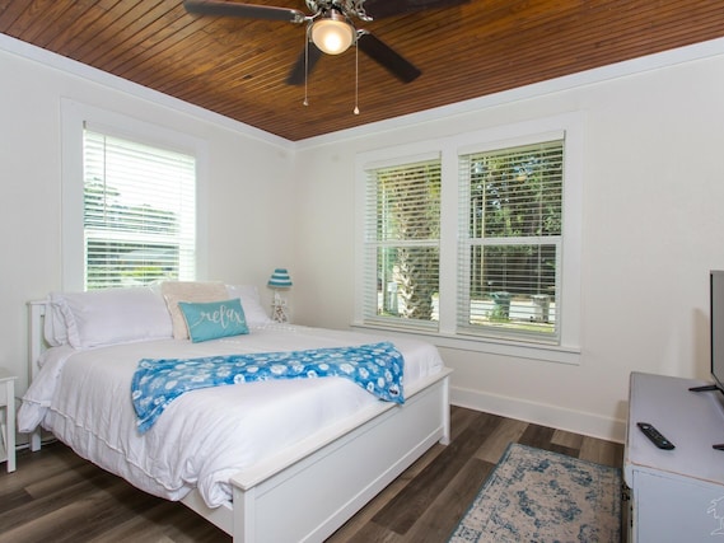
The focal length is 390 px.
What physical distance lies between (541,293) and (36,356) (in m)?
3.58

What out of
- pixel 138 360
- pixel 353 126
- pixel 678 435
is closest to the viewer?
pixel 678 435

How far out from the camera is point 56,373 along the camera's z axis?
2367 millimetres

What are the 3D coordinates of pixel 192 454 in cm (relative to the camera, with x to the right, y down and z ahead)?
(-64, 69, 151)

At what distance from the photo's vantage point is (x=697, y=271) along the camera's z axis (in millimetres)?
2406

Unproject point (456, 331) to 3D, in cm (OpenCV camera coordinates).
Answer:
(84, 53, 345)

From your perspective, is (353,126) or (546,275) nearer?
(546,275)

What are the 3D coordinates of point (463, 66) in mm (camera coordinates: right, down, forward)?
(726, -1451, 2741)

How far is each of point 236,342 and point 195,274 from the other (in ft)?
4.05

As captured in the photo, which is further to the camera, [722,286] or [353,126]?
[353,126]

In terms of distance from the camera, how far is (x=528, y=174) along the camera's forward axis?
3.10 m

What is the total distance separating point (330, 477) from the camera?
1737 mm

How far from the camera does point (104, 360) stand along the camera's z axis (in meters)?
2.20

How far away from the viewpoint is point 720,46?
7.60ft

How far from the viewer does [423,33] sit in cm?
236

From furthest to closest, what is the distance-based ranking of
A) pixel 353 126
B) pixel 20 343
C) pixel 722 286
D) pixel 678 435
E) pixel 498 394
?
pixel 353 126, pixel 498 394, pixel 20 343, pixel 722 286, pixel 678 435

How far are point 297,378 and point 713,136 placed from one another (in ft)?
9.48

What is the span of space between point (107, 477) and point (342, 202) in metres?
2.97

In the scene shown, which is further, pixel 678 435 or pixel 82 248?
pixel 82 248

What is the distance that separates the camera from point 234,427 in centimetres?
145

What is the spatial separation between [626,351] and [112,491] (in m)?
3.27

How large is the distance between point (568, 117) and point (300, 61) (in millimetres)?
1990

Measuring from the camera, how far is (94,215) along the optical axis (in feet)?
9.80
